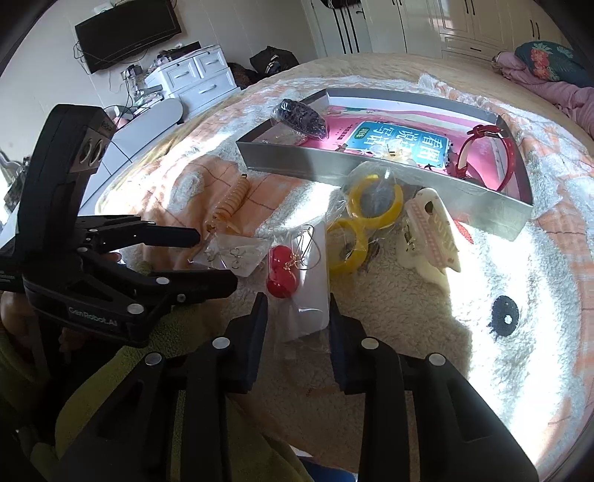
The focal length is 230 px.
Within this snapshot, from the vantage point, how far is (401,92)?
26.9 centimetres

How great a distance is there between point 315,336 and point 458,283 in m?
0.097

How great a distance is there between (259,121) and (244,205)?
9.73 inches

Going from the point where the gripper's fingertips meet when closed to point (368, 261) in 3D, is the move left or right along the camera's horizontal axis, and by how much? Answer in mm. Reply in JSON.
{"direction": "right", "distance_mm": 48}

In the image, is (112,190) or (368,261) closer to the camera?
(368,261)

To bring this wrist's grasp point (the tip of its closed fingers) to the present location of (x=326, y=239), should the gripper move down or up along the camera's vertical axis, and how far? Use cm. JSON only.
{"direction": "up", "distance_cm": 3.9}

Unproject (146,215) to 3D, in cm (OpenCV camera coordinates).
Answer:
(-19.8, -3.8, 25.6)

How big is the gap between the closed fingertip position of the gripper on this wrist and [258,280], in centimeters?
3.9

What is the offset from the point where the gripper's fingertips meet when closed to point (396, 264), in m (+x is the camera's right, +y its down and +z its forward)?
(0.066, -0.023, 0.011)

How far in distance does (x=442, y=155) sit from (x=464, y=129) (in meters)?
0.110

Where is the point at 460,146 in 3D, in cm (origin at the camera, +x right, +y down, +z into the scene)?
(20.1, -11.8, 20.4)

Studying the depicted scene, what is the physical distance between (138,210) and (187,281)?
25.0 centimetres

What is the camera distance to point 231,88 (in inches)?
54.25

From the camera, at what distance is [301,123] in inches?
9.77

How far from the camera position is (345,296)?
13.4cm

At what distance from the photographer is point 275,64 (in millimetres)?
1702

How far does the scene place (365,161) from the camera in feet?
0.534

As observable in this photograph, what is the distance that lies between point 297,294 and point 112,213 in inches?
16.02

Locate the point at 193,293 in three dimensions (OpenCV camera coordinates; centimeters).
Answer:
(-5.3, 2.6, 11.0)

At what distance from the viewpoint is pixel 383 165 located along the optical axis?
155mm

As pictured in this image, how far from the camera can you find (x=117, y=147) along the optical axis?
0.846 meters

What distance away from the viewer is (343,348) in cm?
7.8

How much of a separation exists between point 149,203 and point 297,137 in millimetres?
229

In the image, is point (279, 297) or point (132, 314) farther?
point (279, 297)

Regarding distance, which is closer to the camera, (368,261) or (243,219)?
(368,261)

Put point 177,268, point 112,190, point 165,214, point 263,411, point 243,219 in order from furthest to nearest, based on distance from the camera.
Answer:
point 112,190, point 165,214, point 243,219, point 177,268, point 263,411

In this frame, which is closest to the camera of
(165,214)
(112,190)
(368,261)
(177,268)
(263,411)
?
(263,411)
